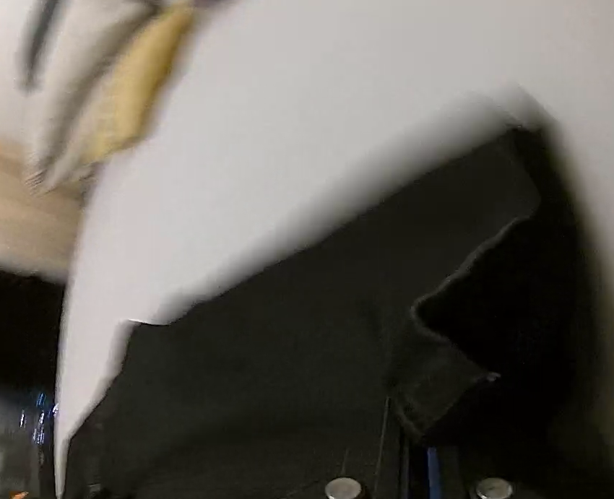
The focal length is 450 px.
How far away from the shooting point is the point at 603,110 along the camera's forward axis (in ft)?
0.500

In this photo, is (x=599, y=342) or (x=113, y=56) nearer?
(x=599, y=342)

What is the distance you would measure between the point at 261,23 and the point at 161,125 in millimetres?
322

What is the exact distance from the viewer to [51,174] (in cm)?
180.8

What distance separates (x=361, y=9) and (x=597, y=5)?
229 millimetres

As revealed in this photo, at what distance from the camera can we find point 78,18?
133.8cm

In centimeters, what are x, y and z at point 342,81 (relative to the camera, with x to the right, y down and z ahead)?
(2.3, -12.9, 32.7)

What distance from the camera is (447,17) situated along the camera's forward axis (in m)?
0.257

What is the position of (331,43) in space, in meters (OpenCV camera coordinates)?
(0.013, -0.185, 0.373)

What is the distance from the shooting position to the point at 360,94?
302 mm

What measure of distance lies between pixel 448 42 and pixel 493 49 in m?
0.040

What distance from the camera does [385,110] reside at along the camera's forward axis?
27.1 centimetres

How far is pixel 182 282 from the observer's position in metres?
0.452

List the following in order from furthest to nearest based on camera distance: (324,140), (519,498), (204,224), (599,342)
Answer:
(204,224) > (324,140) > (599,342) > (519,498)

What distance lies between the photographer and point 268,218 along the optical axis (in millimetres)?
342

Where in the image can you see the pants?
(269,364)

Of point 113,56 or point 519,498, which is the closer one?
point 519,498

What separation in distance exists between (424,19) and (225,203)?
0.243 meters
